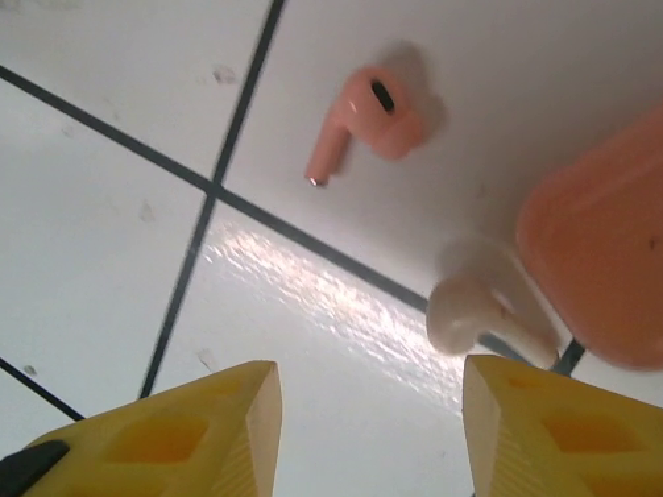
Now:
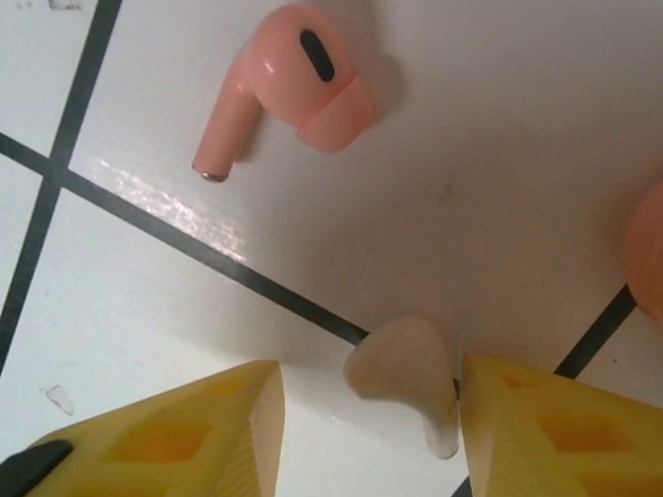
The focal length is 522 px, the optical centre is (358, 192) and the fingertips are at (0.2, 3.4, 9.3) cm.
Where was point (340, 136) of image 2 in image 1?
[400, 148]
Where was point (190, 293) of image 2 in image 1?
[301, 273]
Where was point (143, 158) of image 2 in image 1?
[272, 177]
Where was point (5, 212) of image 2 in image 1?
[180, 220]
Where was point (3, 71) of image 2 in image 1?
[185, 124]
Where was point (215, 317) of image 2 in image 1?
[318, 290]
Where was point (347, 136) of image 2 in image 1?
[404, 148]
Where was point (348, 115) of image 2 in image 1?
[405, 134]
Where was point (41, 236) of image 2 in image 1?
[202, 236]
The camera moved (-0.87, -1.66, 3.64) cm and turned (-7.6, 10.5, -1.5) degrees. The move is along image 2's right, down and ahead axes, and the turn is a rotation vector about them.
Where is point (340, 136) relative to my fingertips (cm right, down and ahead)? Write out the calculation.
In image 1: (400, 148)
Lens distortion: small
Without the rotation = (400, 148) rotated by (7.6, -10.5, 1.5) degrees = (306, 77)
Disparity in y = 77 − 136 = -59 px
Pixels from centre = 77 − 192 = -115 px
Depth = (focal length × move down − pixels from centre × move ahead) / disparity = (522 × (-1.66) − (-115) × 3.64) / (-59) = (-866.52 − (-418.6)) / (-59) = -447.92 / (-59) = 7.6 cm
Right of the camera = (x − centre x) × depth / focal length = (340 − 358) × 7.6 / 522 = -0.3 cm
Down from the camera = (y − centre y) × depth / focal length = (136 − 192) × 7.6 / 522 = -0.8 cm
Offset = (right, down, depth) − fingertips = (-0.3, -0.8, 7.6) − (0.2, 3.4, 9.3) = (-0.5, -4.2, -1.7) cm
Would the fingertips close on that exact spot? no
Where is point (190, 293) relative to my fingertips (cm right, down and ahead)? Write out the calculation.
In image 1: (301, 273)
Lens distortion: small
Without the rotation = (301, 273) rotated by (7.6, -10.5, 1.5) degrees = (201, 202)
Disparity in y = 202 − 293 = -91 px
Pixels from centre = 202 − 192 = 10 px
Depth = (focal length × move down − pixels from centre × move ahead) / disparity = (522 × (-1.66) − 10 × 3.64) / (-91) = (-866.52 − 36.4) / (-91) = -902.92 / (-91) = 9.9 cm
Right of the camera = (x − centre x) × depth / focal length = (190 − 358) × 9.9 / 522 = -3.2 cm
Down from the camera = (y − centre y) × depth / focal length = (293 − 192) × 9.9 / 522 = 1.9 cm
Offset = (right, down, depth) − fingertips = (-3.2, 1.9, 9.9) − (0.2, 3.4, 9.3) = (-3.4, -1.5, 0.6) cm
Would the fingertips close on that exact spot? maybe
